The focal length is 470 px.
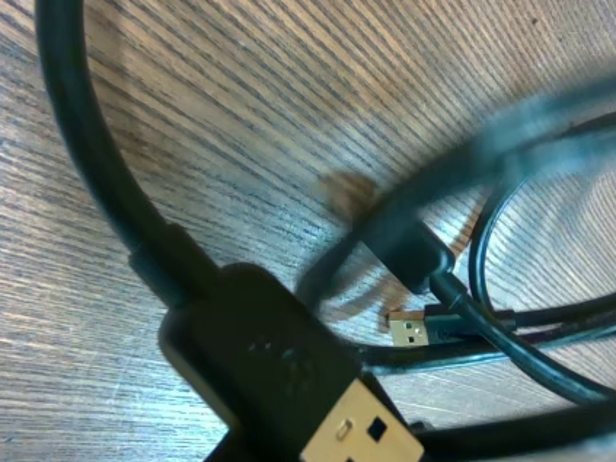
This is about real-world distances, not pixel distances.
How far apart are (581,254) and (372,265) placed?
0.407 feet

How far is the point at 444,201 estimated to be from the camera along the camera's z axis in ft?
0.488

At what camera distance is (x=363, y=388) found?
7.3cm

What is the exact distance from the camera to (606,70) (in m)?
0.158

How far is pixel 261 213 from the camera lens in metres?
0.118

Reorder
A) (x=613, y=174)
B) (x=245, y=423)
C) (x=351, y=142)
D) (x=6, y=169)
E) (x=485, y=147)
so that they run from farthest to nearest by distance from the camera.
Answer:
(x=613, y=174) > (x=485, y=147) > (x=351, y=142) > (x=6, y=169) > (x=245, y=423)

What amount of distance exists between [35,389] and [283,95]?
87 mm

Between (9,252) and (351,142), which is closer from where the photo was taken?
(9,252)

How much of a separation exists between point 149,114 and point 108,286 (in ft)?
0.130

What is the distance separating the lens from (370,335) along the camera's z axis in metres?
0.160

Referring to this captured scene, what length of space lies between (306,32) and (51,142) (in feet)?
0.182

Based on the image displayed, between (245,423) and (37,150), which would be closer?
(245,423)

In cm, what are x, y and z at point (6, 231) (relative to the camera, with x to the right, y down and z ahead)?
(-5.7, 0.0, 9.2)

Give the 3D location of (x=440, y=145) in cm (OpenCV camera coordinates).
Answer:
(3.9, -2.5, 13.6)

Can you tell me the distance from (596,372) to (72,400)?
30.5 cm

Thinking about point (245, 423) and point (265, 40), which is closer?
point (245, 423)

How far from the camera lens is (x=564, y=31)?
5.47 inches

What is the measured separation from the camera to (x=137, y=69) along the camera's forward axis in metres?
0.090

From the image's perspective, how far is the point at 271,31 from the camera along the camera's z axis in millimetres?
98

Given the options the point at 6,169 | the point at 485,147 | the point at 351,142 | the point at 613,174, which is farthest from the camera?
the point at 613,174

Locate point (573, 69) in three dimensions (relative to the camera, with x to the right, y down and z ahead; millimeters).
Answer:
(87, -53, 149)

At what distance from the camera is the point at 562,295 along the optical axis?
21.9 cm
